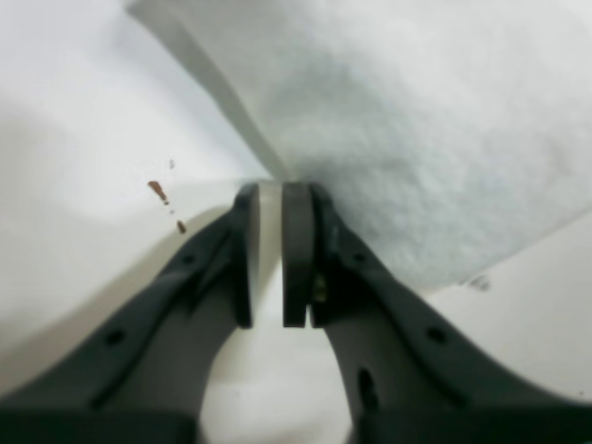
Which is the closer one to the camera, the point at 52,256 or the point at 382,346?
the point at 382,346

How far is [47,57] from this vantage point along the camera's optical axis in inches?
4.45

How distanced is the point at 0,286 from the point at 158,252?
0.07 metres

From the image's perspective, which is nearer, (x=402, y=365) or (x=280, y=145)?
(x=402, y=365)

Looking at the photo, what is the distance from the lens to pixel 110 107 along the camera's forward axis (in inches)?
4.56

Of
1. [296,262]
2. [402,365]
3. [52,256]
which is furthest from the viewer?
[52,256]

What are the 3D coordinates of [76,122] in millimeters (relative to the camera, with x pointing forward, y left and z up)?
(117, 80, 36)

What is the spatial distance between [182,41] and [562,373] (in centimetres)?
19.0

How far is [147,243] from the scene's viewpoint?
4.88 inches

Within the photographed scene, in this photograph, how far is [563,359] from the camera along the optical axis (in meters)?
0.14

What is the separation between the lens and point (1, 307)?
131mm

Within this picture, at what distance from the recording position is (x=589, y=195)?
0.12 m

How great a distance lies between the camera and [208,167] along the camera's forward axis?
4.68 inches

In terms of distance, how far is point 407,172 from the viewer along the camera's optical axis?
11.9 centimetres

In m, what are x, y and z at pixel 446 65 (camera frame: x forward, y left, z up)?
(0.113, -0.049, 0.051)

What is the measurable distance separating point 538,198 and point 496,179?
1.7 centimetres
